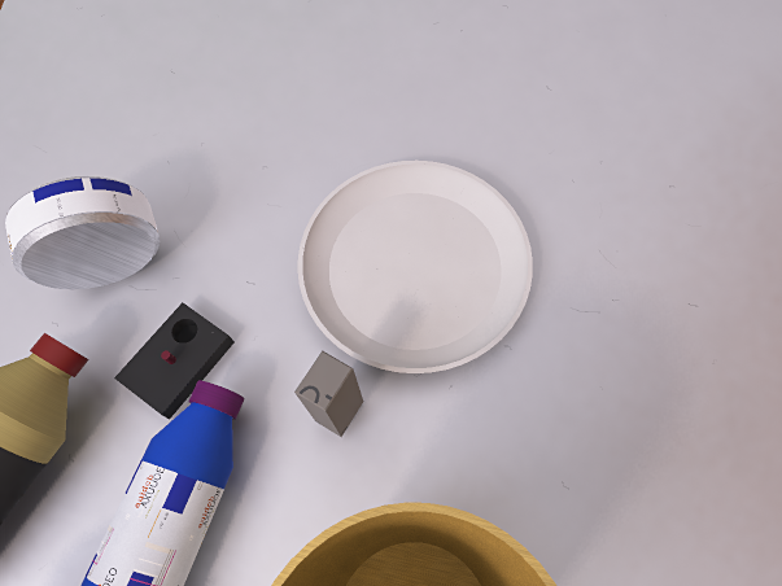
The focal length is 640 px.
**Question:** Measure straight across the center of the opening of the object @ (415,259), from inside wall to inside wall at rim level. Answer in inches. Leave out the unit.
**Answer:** 6

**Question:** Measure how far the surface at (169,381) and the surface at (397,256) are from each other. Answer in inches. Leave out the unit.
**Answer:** 7

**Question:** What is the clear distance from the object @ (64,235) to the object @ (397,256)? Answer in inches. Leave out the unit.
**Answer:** 4

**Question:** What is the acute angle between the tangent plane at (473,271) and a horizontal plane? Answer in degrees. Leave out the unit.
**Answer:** 0

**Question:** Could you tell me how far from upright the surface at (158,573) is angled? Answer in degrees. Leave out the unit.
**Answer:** 47

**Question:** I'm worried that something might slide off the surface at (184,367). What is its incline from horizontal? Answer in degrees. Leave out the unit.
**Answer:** 0

